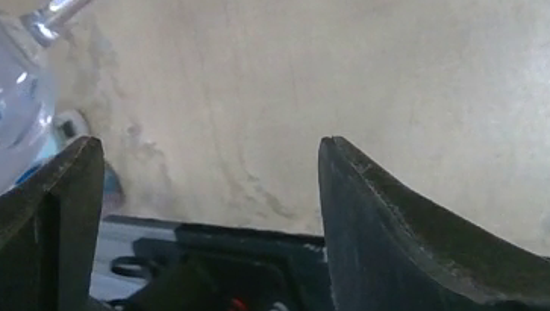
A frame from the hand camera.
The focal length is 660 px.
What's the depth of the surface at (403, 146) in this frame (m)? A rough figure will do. 0.32 m
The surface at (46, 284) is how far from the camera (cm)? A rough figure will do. 10 cm
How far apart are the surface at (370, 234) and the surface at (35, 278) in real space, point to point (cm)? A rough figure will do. 5 cm
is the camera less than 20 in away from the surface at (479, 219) Yes
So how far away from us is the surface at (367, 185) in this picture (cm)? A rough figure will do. 11 cm
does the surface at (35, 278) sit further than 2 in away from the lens Yes
